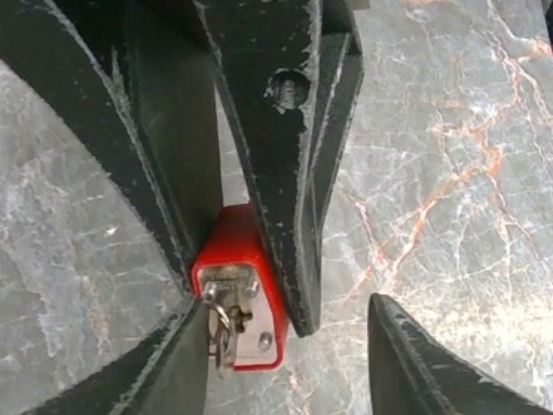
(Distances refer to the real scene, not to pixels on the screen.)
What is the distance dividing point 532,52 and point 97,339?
0.257 metres

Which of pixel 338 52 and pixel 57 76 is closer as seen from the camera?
pixel 57 76

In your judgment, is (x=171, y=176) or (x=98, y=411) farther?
(x=171, y=176)

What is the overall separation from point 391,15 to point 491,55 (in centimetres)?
5.6

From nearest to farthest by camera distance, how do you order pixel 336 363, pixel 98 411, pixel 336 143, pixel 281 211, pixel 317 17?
pixel 98 411 < pixel 317 17 < pixel 281 211 < pixel 336 143 < pixel 336 363

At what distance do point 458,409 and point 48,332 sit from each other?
0.238 metres

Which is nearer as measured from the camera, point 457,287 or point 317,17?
point 317,17

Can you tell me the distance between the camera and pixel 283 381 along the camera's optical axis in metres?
0.272

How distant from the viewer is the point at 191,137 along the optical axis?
0.528 ft

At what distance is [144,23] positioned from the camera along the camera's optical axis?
140 mm

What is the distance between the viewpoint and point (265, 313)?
0.501 feet

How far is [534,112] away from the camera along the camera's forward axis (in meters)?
0.318

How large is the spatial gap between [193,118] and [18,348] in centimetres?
17.1

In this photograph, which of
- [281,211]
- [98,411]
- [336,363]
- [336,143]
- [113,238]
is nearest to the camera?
[98,411]

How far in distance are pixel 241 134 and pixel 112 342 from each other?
0.180m

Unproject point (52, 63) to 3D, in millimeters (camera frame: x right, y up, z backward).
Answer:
(-40, 26, -117)

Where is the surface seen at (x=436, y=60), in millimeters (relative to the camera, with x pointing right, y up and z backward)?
(83, 76, -332)

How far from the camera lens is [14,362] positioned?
279 mm

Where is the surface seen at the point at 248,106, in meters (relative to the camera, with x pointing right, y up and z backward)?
(-0.005, 0.019, -0.123)

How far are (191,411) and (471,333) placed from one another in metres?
0.179

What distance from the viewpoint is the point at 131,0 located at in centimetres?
13.4

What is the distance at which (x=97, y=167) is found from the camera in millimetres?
313

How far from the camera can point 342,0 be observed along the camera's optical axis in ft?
0.452
